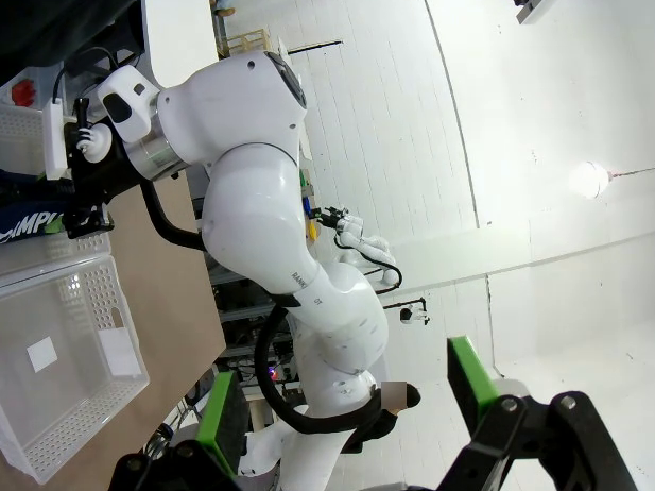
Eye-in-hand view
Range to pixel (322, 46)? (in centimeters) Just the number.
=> 362.7
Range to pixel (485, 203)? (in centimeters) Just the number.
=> 361.0
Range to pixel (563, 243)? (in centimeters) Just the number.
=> 350.7
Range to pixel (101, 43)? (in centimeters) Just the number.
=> 146.1
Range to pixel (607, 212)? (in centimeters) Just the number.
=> 334.8
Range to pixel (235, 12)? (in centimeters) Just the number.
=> 369.1
